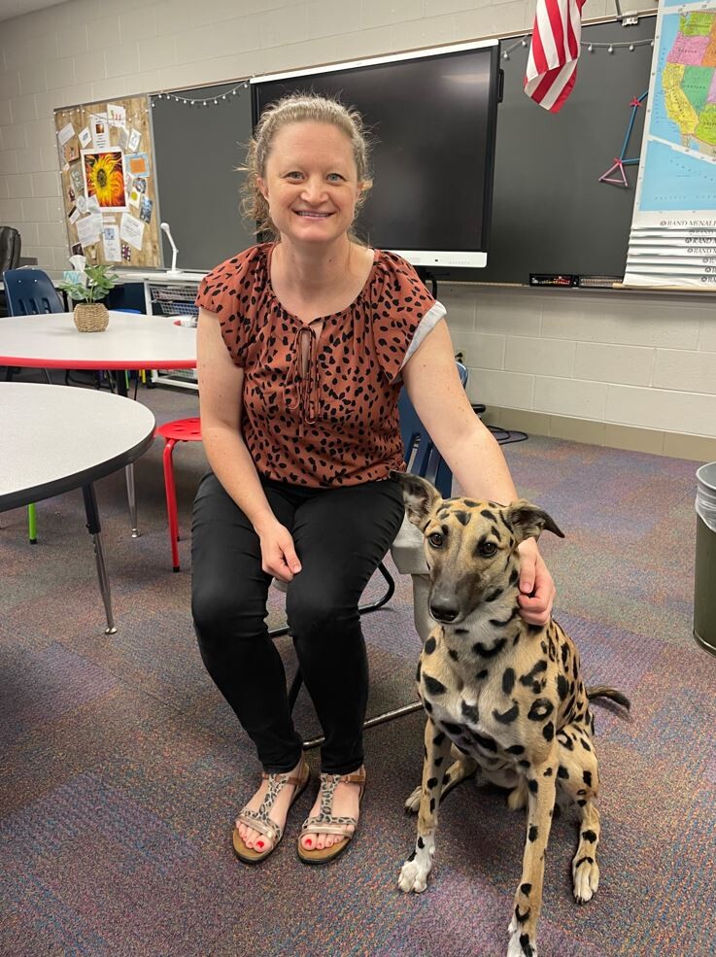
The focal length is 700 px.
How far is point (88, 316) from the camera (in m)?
2.887
